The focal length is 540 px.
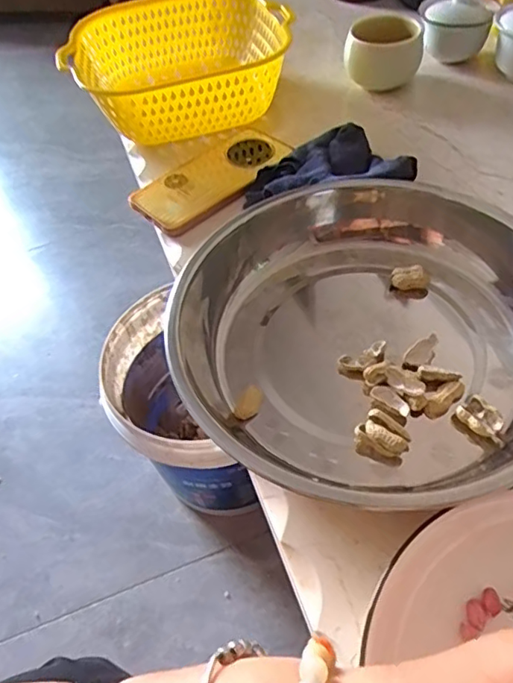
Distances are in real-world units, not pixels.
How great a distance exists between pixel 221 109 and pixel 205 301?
0.263 m

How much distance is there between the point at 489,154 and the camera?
1.748ft

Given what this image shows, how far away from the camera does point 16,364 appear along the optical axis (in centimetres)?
103.7

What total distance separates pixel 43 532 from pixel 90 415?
0.658ft

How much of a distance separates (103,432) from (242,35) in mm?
635

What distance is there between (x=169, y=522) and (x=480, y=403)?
1.912 feet

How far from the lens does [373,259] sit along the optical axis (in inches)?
18.32

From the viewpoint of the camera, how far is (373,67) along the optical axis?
0.598m

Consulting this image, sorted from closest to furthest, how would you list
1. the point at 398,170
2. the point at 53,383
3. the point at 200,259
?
the point at 200,259 < the point at 398,170 < the point at 53,383

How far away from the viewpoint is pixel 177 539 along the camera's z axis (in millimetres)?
796

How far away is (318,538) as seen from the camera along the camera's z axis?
0.319m

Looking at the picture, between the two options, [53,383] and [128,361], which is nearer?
[128,361]

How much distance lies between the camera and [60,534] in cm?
81.3

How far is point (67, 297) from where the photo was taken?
1.149m

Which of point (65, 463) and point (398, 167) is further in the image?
point (65, 463)

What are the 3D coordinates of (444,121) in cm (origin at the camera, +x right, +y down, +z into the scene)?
(20.2, -23.6, 58.3)

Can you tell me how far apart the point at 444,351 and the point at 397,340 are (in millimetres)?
33

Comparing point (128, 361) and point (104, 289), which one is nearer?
point (128, 361)

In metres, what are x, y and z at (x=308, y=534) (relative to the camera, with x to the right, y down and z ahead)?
(0.030, 0.114, 0.321)

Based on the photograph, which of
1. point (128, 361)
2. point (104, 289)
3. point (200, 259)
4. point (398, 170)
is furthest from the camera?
point (104, 289)

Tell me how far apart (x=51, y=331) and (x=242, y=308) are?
76.8 centimetres

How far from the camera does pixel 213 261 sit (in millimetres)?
412

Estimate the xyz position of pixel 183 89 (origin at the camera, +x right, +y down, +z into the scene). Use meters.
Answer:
(-0.071, -0.244, 0.523)
